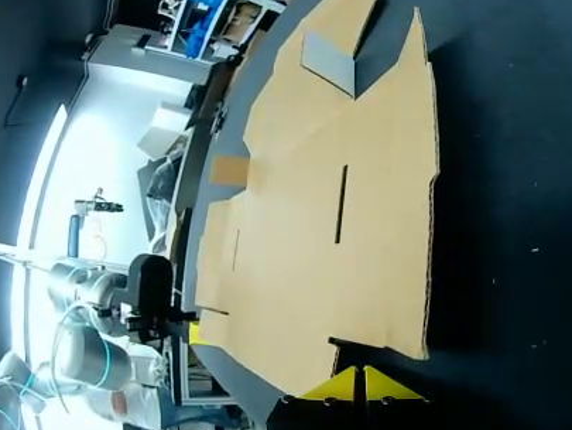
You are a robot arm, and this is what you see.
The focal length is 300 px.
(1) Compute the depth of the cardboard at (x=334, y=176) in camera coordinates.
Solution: 6.7in.
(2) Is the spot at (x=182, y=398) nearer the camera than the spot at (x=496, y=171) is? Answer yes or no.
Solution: No.
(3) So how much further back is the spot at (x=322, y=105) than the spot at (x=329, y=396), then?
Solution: 5.4in.
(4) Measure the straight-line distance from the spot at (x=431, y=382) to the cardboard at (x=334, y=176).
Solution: 4.8in.
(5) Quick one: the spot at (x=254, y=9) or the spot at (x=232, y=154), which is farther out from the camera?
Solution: The spot at (x=254, y=9).
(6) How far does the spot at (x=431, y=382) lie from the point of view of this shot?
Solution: 3.2in.
